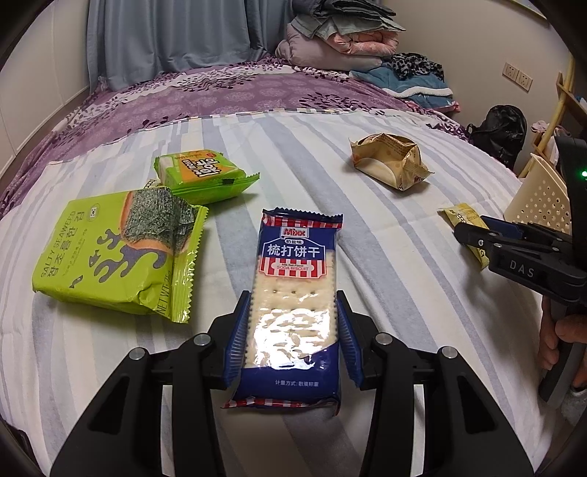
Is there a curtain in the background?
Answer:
Yes, there is.
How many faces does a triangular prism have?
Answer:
Five faces.
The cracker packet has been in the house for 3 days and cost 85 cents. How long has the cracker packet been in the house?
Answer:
The cracker packet has been in the house for 3 days.
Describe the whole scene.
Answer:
Several snack packets lie on a striped sheet, with a blue and clear cracker packet between two black gripper jaws at the front. On the right, a hand holds another black gripper near a small yellow packet and a cream basket. Folded clothes and a grey-blue curtain are in the background.
In three-dimensional space, how far apart are the yellow packet at [462, 217] and the small green pack at [202, 176]? Round it.
Answer:
I'd say 24 centimeters.
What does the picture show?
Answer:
It shows black grippers reaching for snack packets spread out on a striped sheet.
